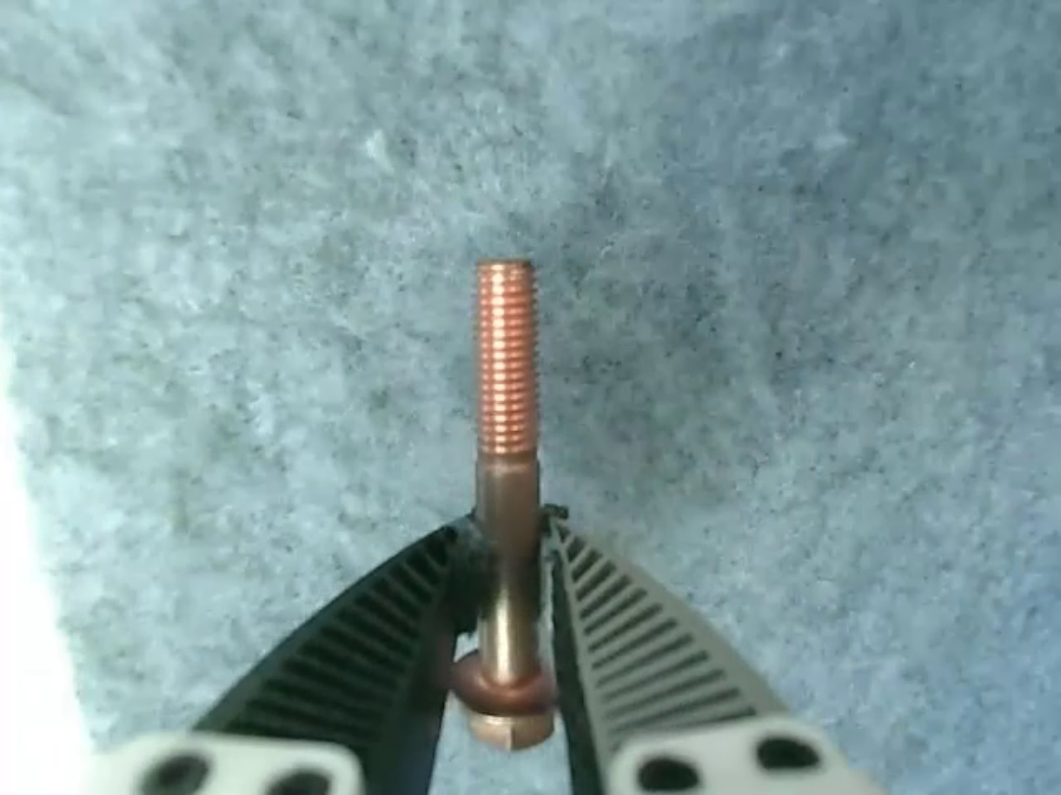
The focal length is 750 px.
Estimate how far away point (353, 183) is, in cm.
11.9
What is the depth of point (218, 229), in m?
0.12
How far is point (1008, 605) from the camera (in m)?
0.20
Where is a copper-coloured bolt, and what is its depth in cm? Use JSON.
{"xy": [503, 683], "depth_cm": 11.8}
